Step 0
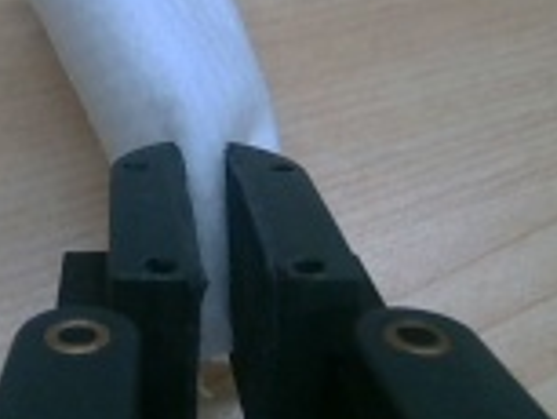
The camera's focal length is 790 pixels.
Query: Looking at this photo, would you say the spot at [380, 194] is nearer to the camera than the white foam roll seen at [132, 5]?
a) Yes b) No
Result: b
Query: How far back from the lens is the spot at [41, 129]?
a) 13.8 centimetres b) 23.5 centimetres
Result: a
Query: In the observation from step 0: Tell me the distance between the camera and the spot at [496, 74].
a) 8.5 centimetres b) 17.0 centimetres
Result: b
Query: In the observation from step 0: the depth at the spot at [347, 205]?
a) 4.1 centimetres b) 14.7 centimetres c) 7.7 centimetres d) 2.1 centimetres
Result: b
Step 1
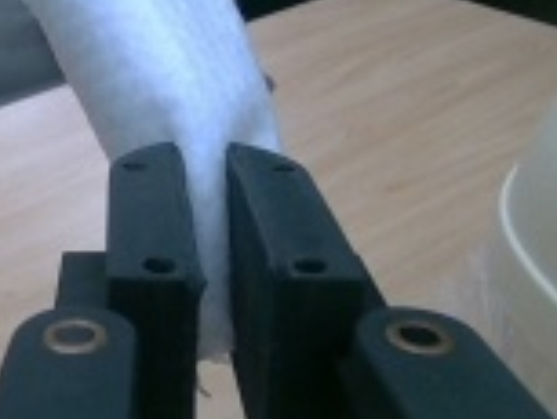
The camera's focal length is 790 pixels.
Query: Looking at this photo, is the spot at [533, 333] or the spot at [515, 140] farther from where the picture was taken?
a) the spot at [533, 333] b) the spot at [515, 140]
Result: b
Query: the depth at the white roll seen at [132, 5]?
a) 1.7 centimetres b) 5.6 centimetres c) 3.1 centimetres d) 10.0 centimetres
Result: d
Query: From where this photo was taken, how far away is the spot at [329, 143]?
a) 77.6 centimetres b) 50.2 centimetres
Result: b
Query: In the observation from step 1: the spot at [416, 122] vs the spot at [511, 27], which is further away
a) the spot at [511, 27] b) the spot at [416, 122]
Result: a
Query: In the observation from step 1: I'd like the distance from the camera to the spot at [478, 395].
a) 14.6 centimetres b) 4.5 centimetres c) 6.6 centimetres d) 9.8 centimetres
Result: c
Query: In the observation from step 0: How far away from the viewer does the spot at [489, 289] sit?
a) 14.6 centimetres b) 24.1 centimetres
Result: a
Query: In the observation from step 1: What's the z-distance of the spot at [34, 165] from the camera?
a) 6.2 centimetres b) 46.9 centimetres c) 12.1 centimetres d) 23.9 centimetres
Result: b
